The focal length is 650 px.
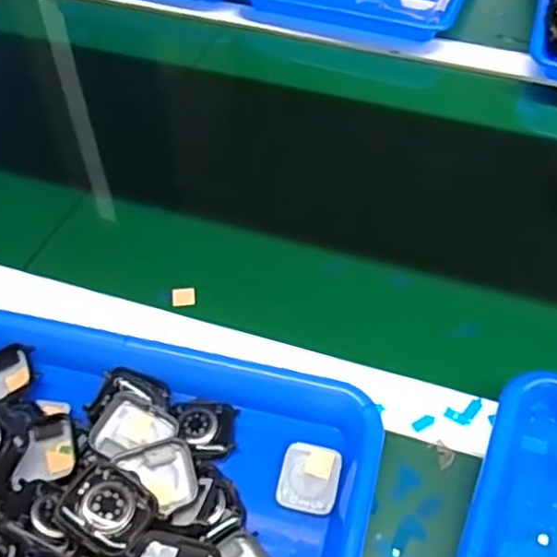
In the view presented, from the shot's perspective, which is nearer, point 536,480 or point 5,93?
point 536,480

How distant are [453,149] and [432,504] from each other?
745 mm

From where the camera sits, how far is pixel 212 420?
39.2 centimetres

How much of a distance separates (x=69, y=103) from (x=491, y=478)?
30.21 inches

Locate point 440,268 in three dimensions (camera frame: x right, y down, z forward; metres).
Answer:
(0.268, -0.016, 1.061)

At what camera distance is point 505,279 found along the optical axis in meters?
1.037

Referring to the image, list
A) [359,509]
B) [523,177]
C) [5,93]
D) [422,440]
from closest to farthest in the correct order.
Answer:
1. [359,509]
2. [422,440]
3. [5,93]
4. [523,177]

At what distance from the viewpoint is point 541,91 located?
65.4 cm

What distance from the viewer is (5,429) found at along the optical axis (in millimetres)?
360

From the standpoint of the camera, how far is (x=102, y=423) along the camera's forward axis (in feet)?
1.235

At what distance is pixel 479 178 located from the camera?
100.4cm

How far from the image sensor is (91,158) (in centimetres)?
97.8

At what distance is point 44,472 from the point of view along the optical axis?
0.365 meters

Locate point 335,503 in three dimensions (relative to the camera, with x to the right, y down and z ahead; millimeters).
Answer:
(32, 126, 365)

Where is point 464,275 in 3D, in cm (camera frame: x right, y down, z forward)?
(30.3, -0.5, 104.5)

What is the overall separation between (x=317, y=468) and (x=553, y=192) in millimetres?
791

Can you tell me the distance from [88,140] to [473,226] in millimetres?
601

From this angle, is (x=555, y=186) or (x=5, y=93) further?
(x=555, y=186)

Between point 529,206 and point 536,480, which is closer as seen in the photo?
point 536,480

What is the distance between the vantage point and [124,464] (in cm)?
35.5

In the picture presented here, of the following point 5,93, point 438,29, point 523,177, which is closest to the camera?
point 438,29

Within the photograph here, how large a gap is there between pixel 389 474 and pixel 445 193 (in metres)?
0.723

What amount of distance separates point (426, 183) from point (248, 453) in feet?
2.452
